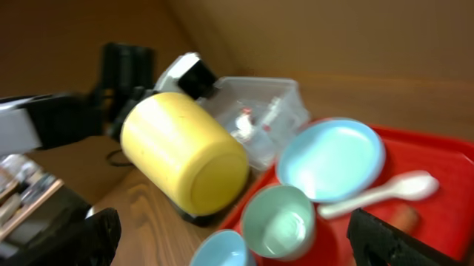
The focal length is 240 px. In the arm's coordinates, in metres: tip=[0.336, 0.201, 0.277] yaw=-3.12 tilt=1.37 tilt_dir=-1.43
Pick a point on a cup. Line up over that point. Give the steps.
Cup: pixel (184, 151)
Spot straight below the gripper: below the image
Offset right in the image ≈ -0.034 m
Offset up in the image ≈ 0.056 m
Image right, in the arm's axes = (cos(yaw), sin(yaw)) = (cos(-3.12), sin(-3.12)) = (-1.000, -0.022)
Image up, in the arm's axes = (-sin(yaw), cos(yaw)) = (0.022, -1.000)
Move = offset right * image right + offset up * image up = -0.034 * (-1.000, -0.022) + 0.056 * (0.022, -1.000) = (0.035, -0.055) m
Target = tip + move = (0.336, 0.201) + (0.035, -0.055) = (0.371, 0.146) m
Distance to move = sqrt(0.035^2 + (-0.055)^2) = 0.065 m
Lined up to begin with (within 0.02 m)? 0.065 >= 0.02, so no
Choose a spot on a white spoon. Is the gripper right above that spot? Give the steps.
White spoon: pixel (378, 193)
Spot straight below the gripper: below the image
Offset right in the image ≈ 0.081 m
Offset up in the image ≈ 0.165 m
Image right, in the arm's axes = (cos(yaw), sin(yaw)) = (cos(-3.12), sin(-3.12)) = (-1.000, -0.022)
Image up, in the arm's axes = (-sin(yaw), cos(yaw)) = (0.022, -1.000)
Move = offset right * image right + offset up * image up = 0.081 * (-1.000, -0.022) + 0.165 * (0.022, -1.000) = (-0.077, -0.167) m
Target = tip + move = (0.336, 0.201) + (-0.077, -0.167) = (0.259, 0.034) m
Distance to move = sqrt((-0.077)^2 + (-0.167)^2) = 0.184 m
Lined up (within 0.02 m)? 0.184 >= 0.02, so no
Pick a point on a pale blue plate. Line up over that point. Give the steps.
Pale blue plate: pixel (333, 159)
Spot straight below the gripper: below the image
Offset right in the image ≈ 0.045 m
Offset up in the image ≈ 0.265 m
Image right, in the arm's axes = (cos(yaw), sin(yaw)) = (cos(-3.12), sin(-3.12)) = (-1.000, -0.022)
Image up, in the arm's axes = (-sin(yaw), cos(yaw)) = (0.022, -1.000)
Move = offset right * image right + offset up * image up = 0.045 * (-1.000, -0.022) + 0.265 * (0.022, -1.000) = (-0.039, -0.266) m
Target = tip + move = (0.336, 0.201) + (-0.039, -0.266) = (0.297, -0.065) m
Distance to move = sqrt((-0.039)^2 + (-0.266)^2) = 0.269 m
Lined up to begin with (within 0.02 m)? 0.269 >= 0.02, so no
